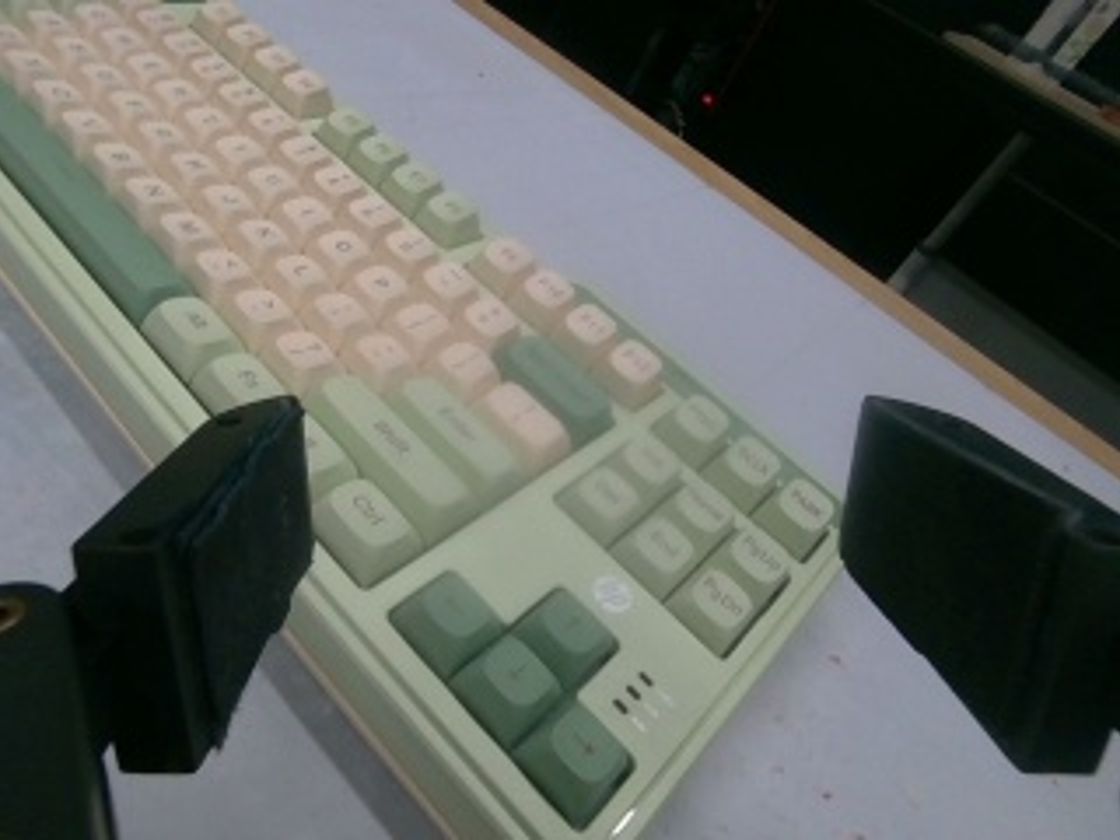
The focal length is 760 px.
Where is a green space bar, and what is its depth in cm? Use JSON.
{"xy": [117, 253], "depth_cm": 20.1}
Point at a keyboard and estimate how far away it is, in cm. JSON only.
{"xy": [575, 565], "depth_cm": 18.8}
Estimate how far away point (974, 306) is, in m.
1.532
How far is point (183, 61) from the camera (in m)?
0.280
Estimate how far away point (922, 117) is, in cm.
151.9
